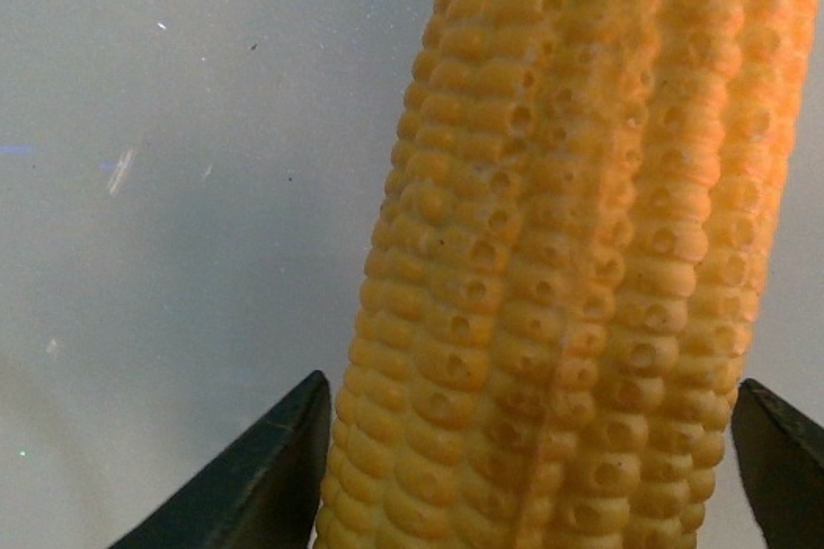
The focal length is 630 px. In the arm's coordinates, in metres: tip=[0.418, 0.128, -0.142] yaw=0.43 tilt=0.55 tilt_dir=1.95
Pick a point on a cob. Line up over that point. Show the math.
Cob: pixel (575, 267)
Where the gripper would land: (529, 398)
Offset right in the image ≈ 0.001 m
Offset up in the image ≈ 0.021 m
Image right, in the arm's axes = (cos(yaw), sin(yaw)) = (cos(0.43), sin(0.43)) = (0.909, 0.417)
Image up, in the arm's axes = (-sin(yaw), cos(yaw)) = (-0.417, 0.909)
Move = offset right × image right + offset up × image up = 0.001 × (0.909, 0.417) + 0.021 × (-0.417, 0.909) = (-0.008, 0.020) m
Target = tip + move = (0.418, 0.128) + (-0.008, 0.020) = (0.410, 0.148) m
Length of the move = √((-0.008)² + 0.020²) = 0.022 m
Lined up already (within 0.02 m)? 0.022 ≥ 0.02, so no
